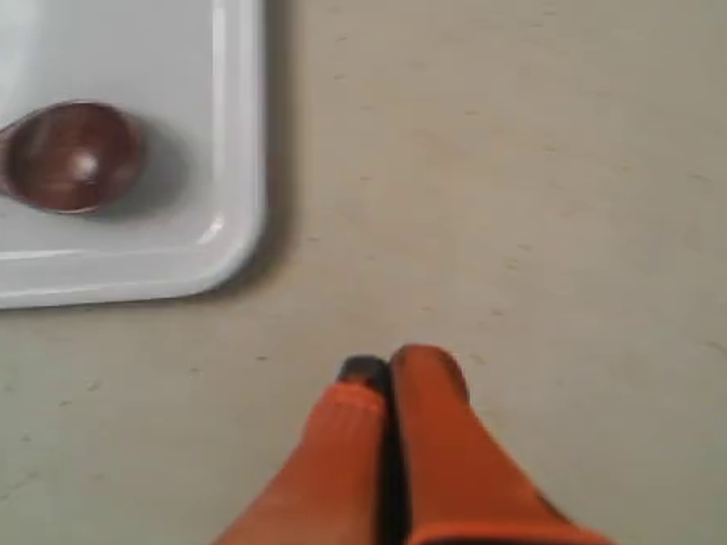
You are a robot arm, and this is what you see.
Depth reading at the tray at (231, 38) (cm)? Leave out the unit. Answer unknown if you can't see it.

29.0

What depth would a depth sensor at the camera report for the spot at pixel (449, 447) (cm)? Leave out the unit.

9.0

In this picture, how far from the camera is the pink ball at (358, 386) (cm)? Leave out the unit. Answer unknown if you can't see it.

unknown

